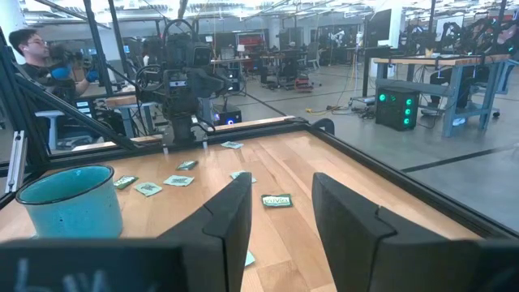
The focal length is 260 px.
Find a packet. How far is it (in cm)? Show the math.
Position in the image: (276, 201)
Edges: (262, 200), (291, 200)
Size in the image = 291 - 262 = 29 px
Real size: about 4.8 cm
Depth = focal length * real size / size in the image = 260 * 4.8 / 29 = 43.0 cm
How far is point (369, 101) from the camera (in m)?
4.005
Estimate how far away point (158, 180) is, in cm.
54.5
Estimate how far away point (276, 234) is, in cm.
35.9
